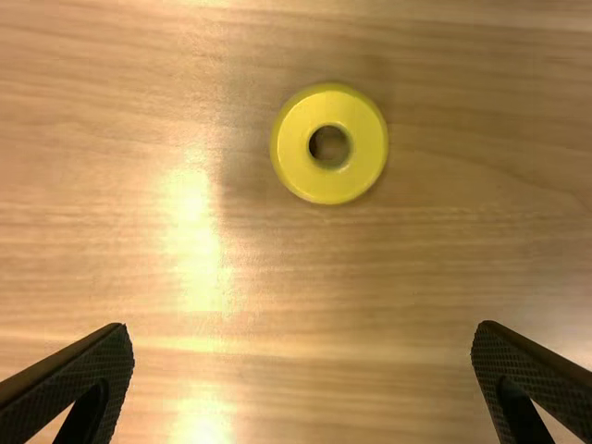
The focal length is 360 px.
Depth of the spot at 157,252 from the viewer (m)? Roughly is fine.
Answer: 0.17 metres.
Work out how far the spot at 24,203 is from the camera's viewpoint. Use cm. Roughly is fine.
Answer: 17 centimetres.
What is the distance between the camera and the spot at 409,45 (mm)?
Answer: 150 millimetres.
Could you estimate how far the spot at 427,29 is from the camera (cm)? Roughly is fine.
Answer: 15 centimetres.
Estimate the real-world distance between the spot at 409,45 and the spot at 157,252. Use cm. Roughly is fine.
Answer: 15 centimetres.
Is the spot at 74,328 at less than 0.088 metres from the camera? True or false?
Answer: False.
